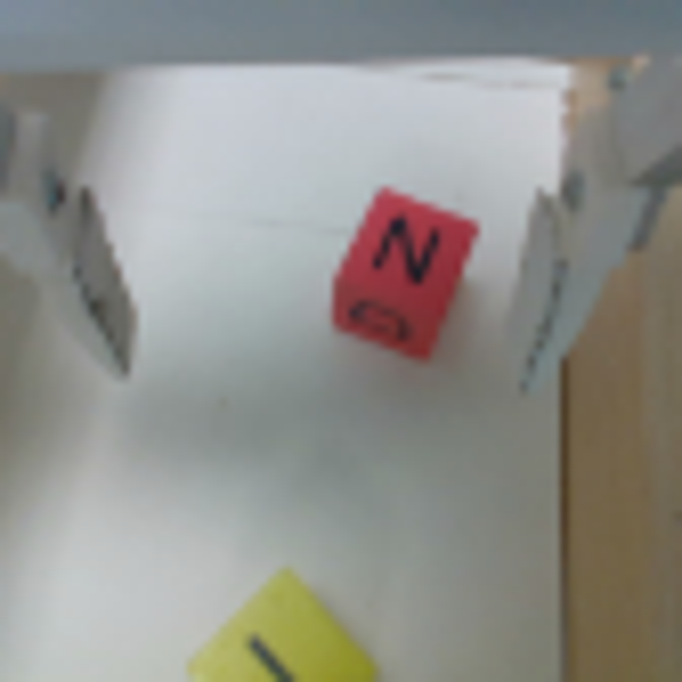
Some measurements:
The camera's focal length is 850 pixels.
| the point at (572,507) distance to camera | 256 mm |
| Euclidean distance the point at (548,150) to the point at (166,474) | 180 mm |
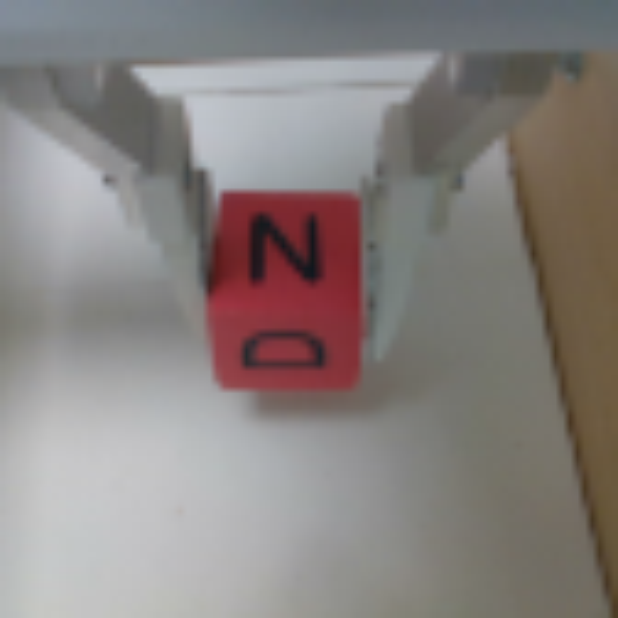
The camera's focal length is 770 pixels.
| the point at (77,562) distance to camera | 201 mm |
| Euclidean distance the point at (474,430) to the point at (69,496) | 112 mm |
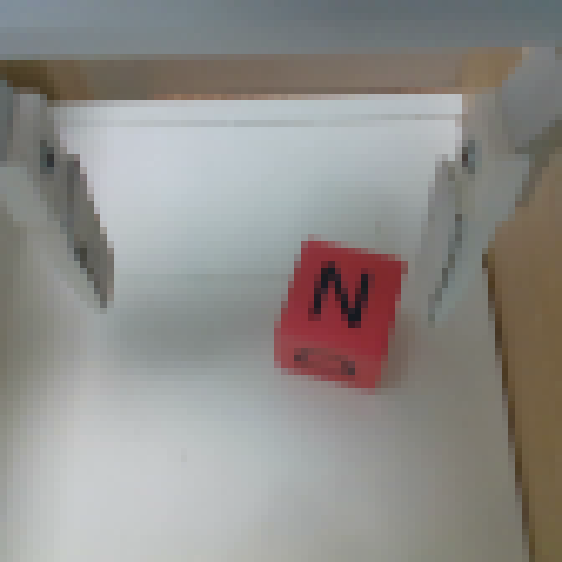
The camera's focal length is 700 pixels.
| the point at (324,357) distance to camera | 222 mm |
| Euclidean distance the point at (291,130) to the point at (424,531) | 163 mm |
